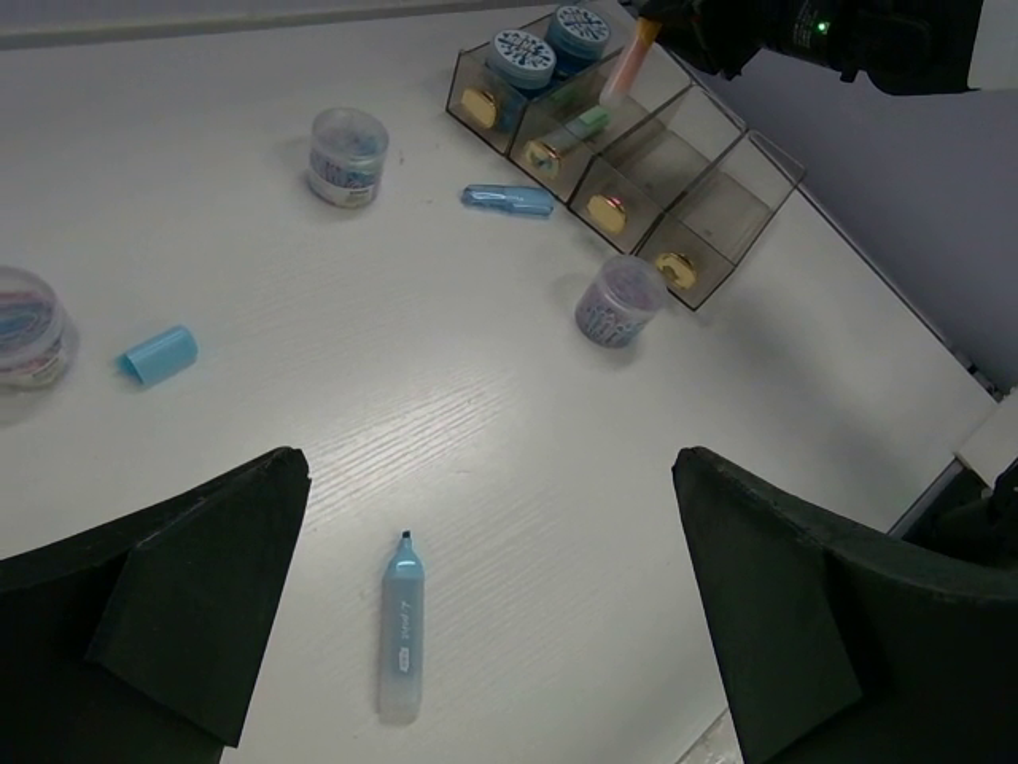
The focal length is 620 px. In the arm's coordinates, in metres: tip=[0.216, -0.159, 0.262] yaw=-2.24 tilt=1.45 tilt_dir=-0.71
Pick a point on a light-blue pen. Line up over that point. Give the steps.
Light-blue pen: at (401, 667)
Where the gripper would land: (370, 642)
Error right in the picture ≈ 0.018 m
Error up in the picture ≈ -0.013 m
Picture right, in the arm's axes = (cos(yaw), sin(yaw)) = (cos(-2.24), sin(-2.24)) = (-0.620, -0.784)
Picture up, in the arm's axes = (-sin(yaw), cos(yaw)) = (0.784, -0.620)
Move = error right × picture right + error up × picture up = 0.018 × (-0.620, -0.784) + (-0.013) × (0.784, -0.620) = (-0.021, -0.006) m
New position = tip + move = (0.216, -0.159) + (-0.021, -0.006) = (0.195, -0.165) m
Distance to move = √((-0.021)² + (-0.006)²) = 0.022 m
Lined up to begin with (within 0.02 m)? 0.022 ≥ 0.02, so no
